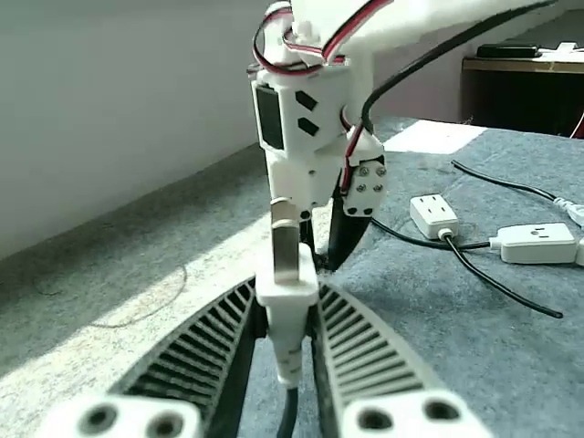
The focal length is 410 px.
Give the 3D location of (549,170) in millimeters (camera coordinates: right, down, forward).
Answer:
(283, -54, 455)

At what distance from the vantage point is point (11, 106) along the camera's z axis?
38.5cm

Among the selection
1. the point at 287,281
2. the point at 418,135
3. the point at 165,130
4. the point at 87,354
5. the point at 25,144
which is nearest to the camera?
the point at 287,281

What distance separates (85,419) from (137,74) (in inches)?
18.38

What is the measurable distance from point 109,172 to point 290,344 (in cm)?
42.1

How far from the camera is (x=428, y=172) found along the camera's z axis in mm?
483

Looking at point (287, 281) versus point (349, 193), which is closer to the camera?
point (287, 281)

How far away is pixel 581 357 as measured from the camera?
0.244 meters

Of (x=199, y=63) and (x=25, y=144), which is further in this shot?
(x=199, y=63)

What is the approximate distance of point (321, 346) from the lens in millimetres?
95

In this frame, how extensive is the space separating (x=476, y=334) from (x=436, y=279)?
0.192 ft

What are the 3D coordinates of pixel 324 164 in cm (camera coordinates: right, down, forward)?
(1.8, -3.1, 23.3)

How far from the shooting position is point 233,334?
0.326ft

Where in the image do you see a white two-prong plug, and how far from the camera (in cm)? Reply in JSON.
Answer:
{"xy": [286, 268], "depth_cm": 10.8}

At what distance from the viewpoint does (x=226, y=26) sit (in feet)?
1.781

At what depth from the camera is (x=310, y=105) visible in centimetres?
20.6

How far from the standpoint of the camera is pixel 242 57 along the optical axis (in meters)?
0.576
